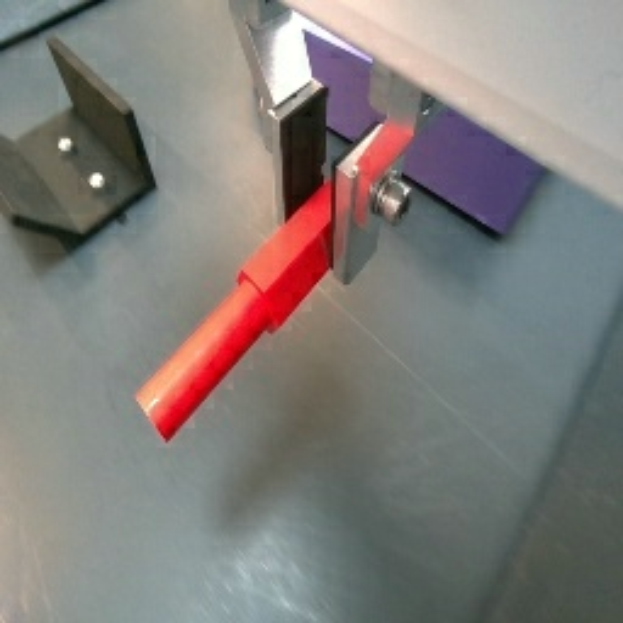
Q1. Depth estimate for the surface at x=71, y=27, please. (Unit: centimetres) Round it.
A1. The surface at x=71, y=27 sits about 41 cm away.

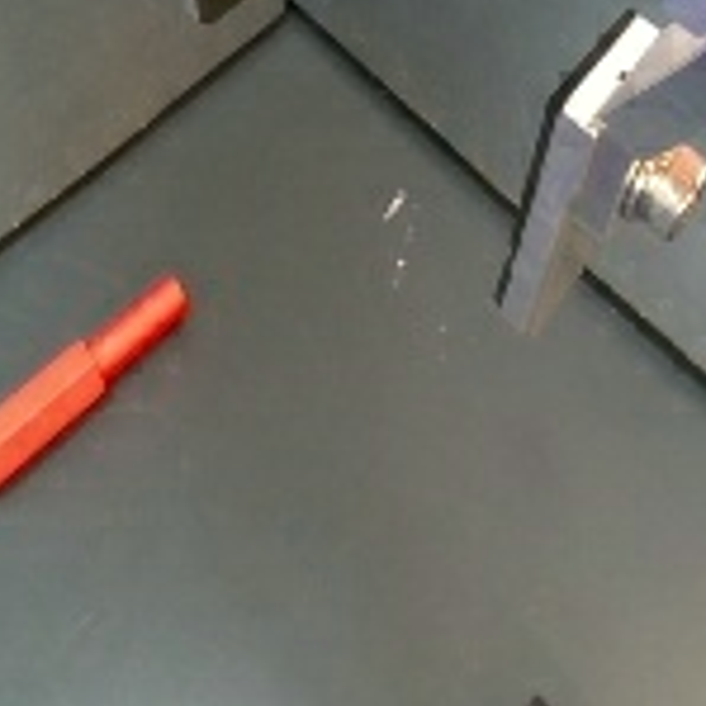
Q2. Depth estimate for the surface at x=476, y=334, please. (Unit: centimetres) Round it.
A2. The surface at x=476, y=334 sits about 35 cm away.

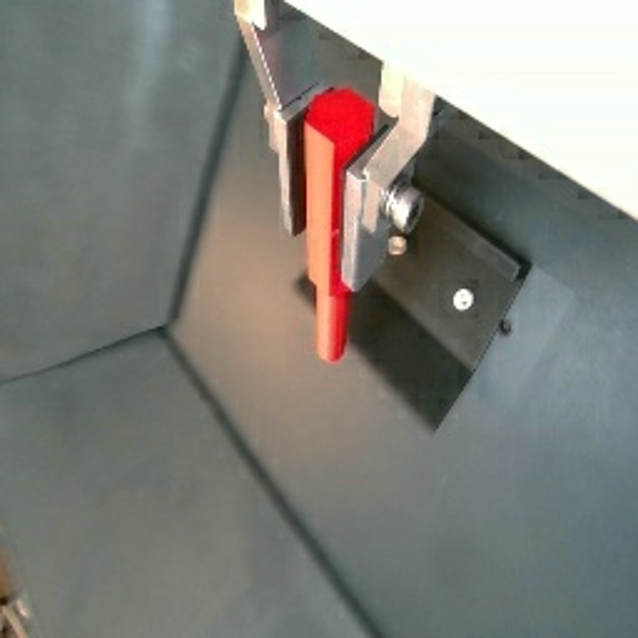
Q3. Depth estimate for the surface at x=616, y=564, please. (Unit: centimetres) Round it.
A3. The surface at x=616, y=564 sits about 21 cm away.

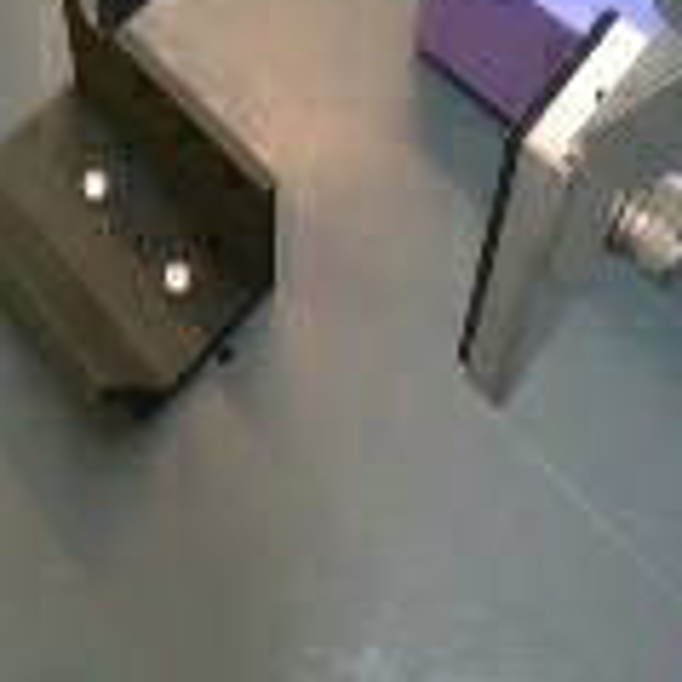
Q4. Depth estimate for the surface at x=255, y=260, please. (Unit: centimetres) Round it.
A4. The surface at x=255, y=260 sits about 34 cm away.

